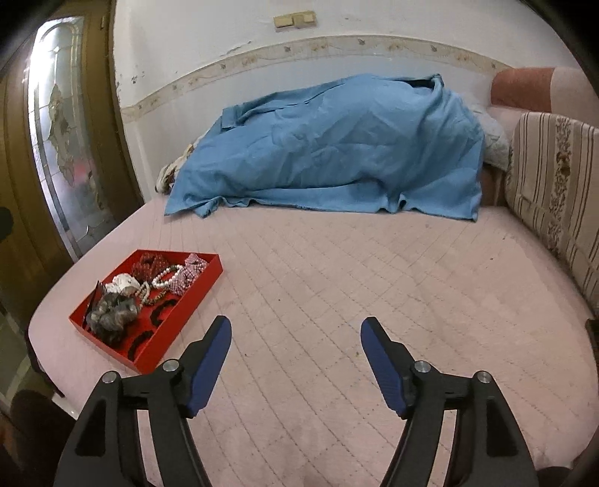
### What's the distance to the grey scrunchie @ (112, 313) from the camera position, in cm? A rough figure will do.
Estimated at 24 cm.

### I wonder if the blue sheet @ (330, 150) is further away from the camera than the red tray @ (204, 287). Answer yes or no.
yes

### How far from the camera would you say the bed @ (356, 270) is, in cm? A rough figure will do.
Around 36 cm.

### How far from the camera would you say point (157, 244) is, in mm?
Around 526 mm.

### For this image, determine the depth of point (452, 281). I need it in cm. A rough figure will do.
The depth is 30 cm.

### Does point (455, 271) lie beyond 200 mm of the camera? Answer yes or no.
yes

